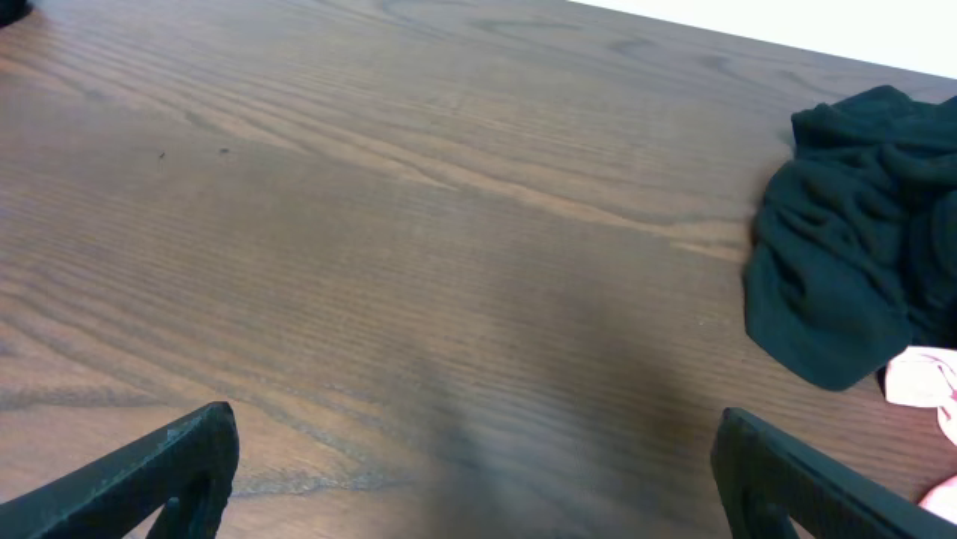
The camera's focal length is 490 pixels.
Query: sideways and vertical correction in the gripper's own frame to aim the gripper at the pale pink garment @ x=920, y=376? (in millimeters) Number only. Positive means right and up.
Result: (221, -77)
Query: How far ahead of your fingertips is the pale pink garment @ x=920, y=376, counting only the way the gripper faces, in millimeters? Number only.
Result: 125
